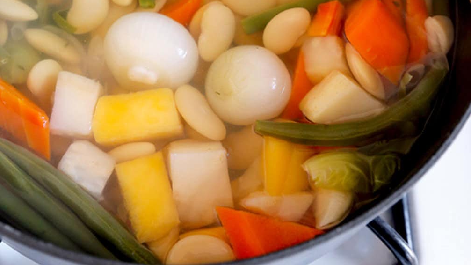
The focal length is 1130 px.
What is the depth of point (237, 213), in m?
0.52
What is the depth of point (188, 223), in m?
0.53
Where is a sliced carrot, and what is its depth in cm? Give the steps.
Pixel: (261, 232)
Endpoints: (224, 228), (321, 233)
Apparent size = sqrt((321 - 224)**2 + (233 - 228)**2) = 97 px
Real size ~ 4.4 cm
Distance = focal length * real size / apparent size = 1130 * 4.4 / 97 = 51.3 cm
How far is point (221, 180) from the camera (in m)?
0.53
